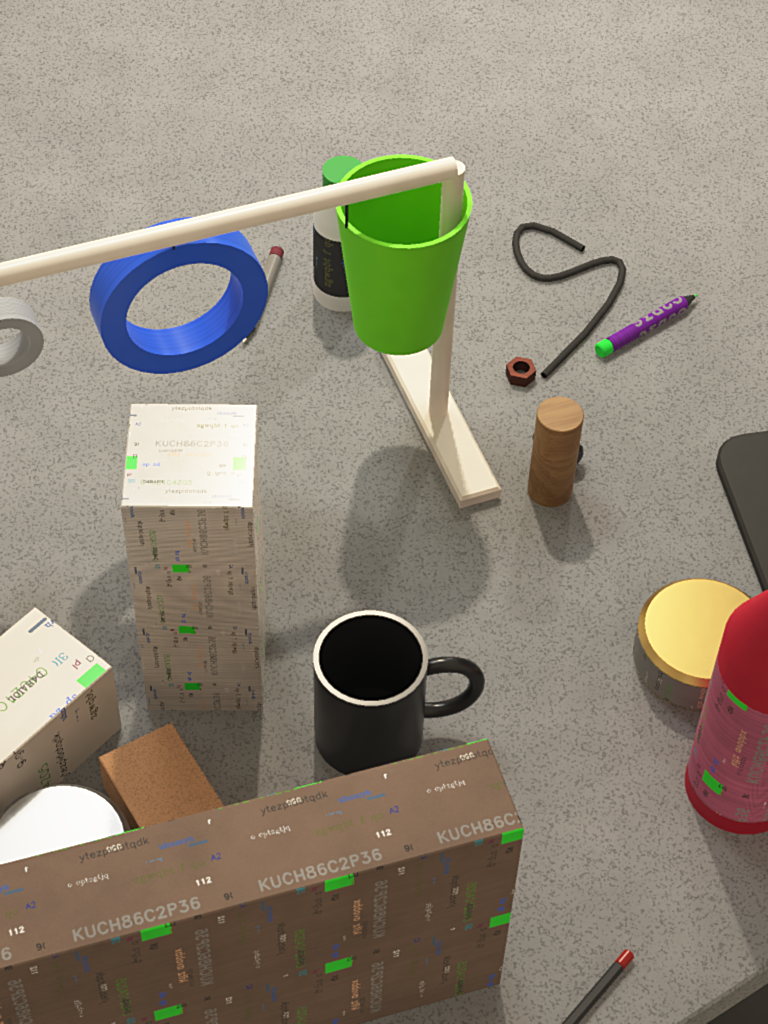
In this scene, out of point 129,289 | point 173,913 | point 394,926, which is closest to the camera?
point 173,913

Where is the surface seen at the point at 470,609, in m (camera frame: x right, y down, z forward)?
(0.057, 0.064, 1.282)

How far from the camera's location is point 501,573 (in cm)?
130.1

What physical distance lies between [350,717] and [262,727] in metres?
0.094

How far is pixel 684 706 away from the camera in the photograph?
1231 mm

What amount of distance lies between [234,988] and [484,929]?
0.139 meters

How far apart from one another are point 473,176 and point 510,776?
549 millimetres

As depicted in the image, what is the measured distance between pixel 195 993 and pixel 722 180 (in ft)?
2.726

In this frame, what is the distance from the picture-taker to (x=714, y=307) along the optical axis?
1461mm

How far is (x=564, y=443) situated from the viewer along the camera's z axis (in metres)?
1.284

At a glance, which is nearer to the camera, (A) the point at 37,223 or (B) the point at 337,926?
(B) the point at 337,926

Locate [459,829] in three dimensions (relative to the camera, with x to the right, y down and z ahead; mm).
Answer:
(38, 159, 976)

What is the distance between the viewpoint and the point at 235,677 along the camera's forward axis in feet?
3.934

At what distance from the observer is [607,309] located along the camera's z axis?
145.1 centimetres

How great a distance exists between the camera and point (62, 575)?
129.2 cm

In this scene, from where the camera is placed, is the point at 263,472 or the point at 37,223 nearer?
the point at 263,472

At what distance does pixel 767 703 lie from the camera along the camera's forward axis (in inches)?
42.21
